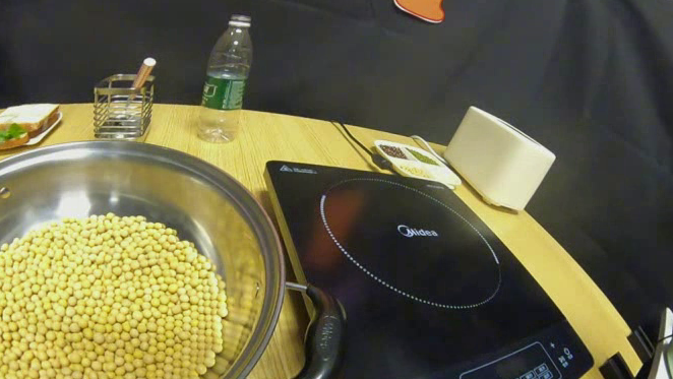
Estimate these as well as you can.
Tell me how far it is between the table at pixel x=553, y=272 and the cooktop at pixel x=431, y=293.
roughly 38.1 centimetres
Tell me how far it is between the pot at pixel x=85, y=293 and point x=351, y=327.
roughly 18.8 centimetres
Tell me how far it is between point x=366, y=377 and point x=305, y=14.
roughly 75.9 centimetres
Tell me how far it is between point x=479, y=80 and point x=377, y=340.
roughly 94.1 centimetres
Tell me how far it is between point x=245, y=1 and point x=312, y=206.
roughly 59.4 centimetres
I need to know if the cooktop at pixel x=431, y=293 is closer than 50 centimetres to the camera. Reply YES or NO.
YES
